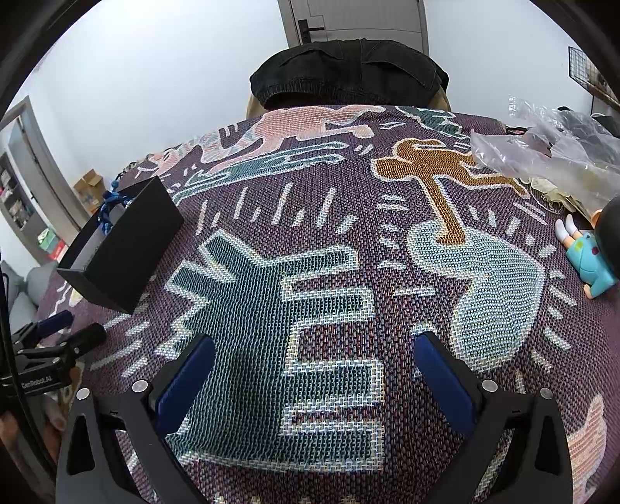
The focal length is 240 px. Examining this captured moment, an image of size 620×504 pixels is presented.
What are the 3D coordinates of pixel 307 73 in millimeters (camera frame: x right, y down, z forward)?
(-15, -456, 426)

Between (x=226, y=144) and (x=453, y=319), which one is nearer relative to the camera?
(x=453, y=319)

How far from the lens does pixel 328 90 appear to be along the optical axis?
1.507 ft

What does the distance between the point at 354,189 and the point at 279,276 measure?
107 mm

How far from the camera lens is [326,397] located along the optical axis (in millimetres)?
104

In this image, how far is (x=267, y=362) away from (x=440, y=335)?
9.4 cm

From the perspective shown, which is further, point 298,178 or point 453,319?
point 298,178

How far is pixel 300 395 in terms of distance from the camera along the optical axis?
0.350ft

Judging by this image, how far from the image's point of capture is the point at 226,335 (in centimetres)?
13.4

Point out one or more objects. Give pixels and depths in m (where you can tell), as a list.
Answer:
- small blue figurine (589, 255)
- woven cloth (329, 271): 0.152 m
- black garment (348, 73): 0.432 m
- box (124, 248): 0.149 m

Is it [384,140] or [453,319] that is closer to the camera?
[453,319]

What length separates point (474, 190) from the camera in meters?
0.18

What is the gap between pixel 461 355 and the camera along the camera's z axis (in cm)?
10.2

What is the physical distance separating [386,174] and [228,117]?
5.368 ft

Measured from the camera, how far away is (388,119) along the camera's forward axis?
308 millimetres

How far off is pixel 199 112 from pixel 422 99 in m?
1.57

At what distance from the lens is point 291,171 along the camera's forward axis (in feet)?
0.80

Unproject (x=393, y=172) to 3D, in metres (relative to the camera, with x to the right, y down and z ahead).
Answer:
(0.079, -0.093, 0.213)
